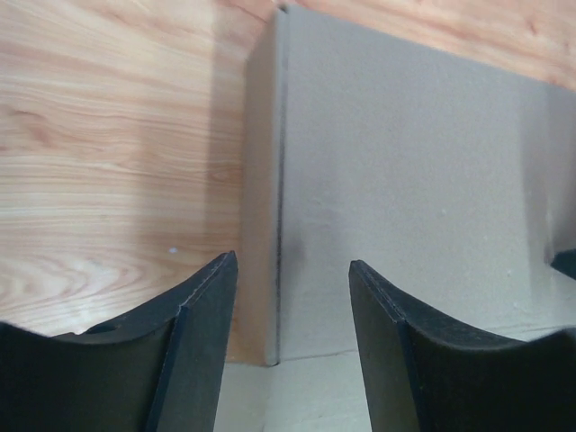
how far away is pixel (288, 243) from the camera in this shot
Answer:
Approximately 17.1cm
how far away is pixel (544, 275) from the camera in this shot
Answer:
Approximately 24.6cm
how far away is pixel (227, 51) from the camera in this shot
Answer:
Approximately 23.0cm
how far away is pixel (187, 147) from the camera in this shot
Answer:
Approximately 21.8cm
